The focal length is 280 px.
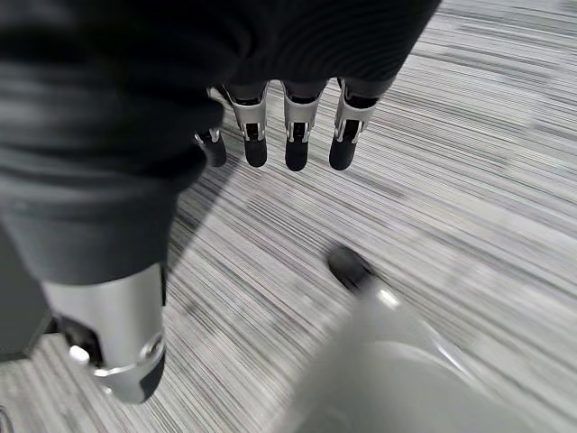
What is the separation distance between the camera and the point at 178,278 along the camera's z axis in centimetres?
75.9

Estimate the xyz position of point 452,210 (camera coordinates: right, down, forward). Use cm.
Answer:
(33.4, -3.7, 54.1)

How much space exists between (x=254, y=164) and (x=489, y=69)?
0.678m

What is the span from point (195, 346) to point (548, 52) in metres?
0.973

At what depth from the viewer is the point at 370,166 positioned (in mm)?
627

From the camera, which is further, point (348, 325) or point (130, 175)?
point (348, 325)

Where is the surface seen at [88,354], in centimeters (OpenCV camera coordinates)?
(-4.8, 3.2, 7.4)

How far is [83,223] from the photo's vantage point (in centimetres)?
6.0

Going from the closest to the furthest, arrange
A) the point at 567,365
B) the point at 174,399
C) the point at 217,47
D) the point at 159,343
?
1. the point at 217,47
2. the point at 159,343
3. the point at 567,365
4. the point at 174,399

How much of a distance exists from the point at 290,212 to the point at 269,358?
12.74 inches

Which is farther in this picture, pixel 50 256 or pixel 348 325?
pixel 348 325

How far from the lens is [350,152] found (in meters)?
0.175

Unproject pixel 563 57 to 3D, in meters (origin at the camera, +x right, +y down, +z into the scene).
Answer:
(0.563, -0.337, 0.542)

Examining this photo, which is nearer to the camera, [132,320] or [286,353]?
[132,320]

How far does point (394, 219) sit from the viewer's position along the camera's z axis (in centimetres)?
57.5

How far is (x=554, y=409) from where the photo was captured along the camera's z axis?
417 millimetres

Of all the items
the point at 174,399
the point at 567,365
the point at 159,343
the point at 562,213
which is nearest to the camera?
the point at 159,343

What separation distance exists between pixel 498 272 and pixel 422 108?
366 millimetres

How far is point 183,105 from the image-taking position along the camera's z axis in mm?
62

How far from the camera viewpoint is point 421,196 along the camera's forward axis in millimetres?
569

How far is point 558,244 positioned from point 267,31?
624 mm

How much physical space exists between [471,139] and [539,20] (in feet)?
1.007

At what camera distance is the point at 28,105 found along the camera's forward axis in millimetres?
48
